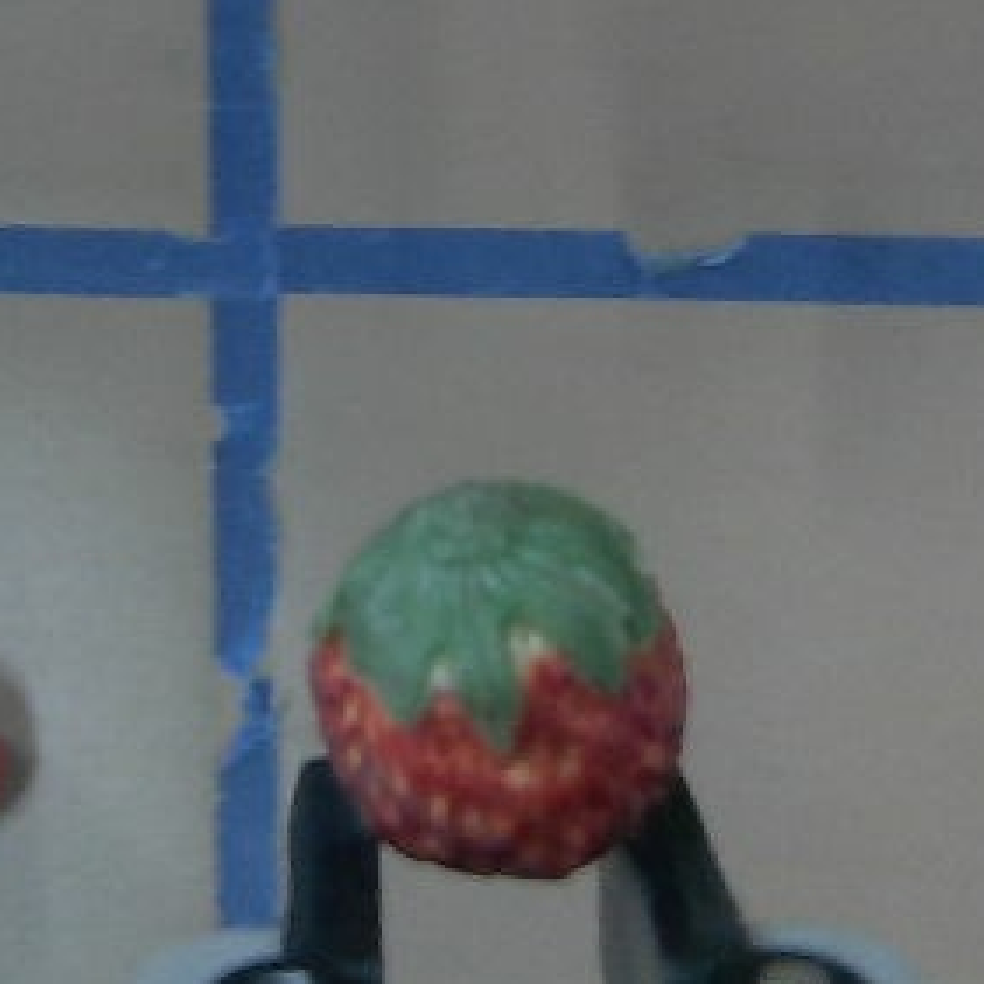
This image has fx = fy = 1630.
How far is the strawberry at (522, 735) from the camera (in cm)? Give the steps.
True size ≈ 3.2 cm
Edges: (410, 510), (587, 864)
Size in the image = sqrt((587 - 410)^2 + (864 - 510)^2) = 396 px
Depth = focal length * true size / size in the image = 1630 * 3.2 / 396 = 13.2 cm
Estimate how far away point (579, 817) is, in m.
0.126
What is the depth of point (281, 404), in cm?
23.5
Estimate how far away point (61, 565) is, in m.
0.241
